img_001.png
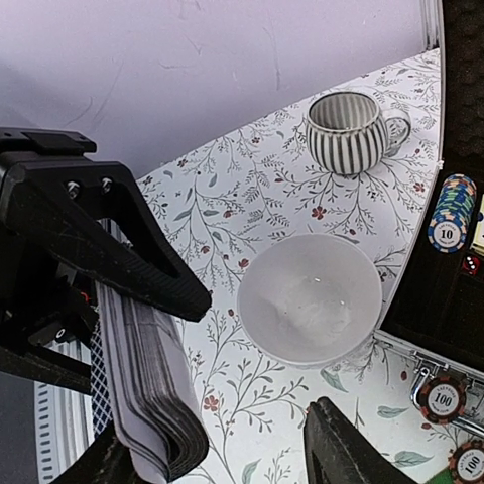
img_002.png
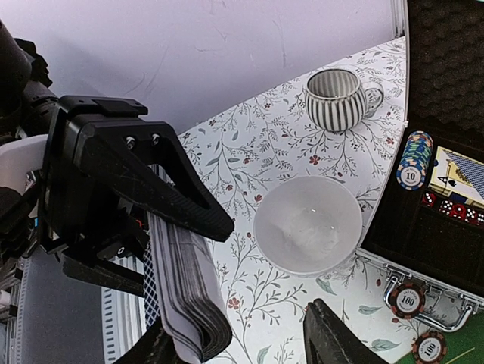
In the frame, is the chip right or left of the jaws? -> right
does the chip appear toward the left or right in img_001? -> right
